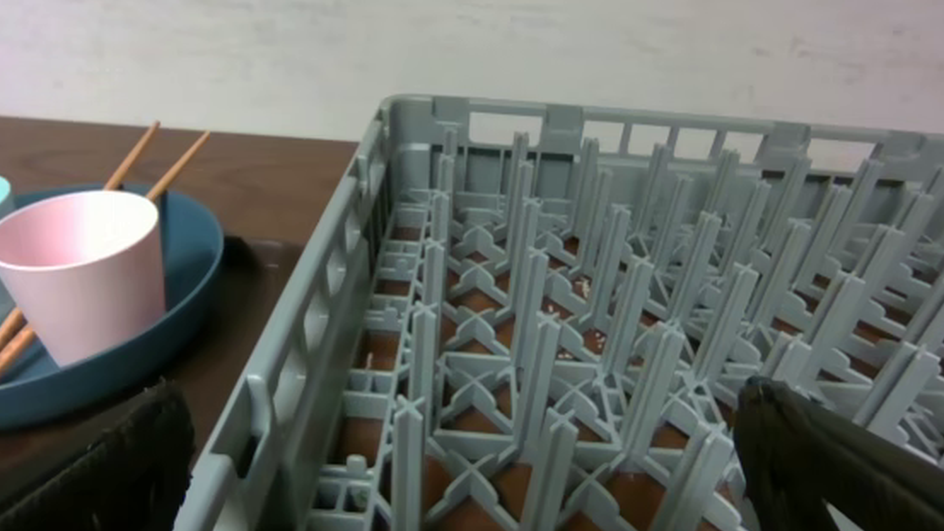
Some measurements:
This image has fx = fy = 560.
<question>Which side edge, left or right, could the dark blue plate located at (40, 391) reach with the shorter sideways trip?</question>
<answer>Left</answer>
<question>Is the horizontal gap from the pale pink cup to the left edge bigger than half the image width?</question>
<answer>No</answer>
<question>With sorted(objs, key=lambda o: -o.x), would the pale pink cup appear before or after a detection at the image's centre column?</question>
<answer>After</answer>
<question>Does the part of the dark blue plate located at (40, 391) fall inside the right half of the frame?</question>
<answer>No</answer>
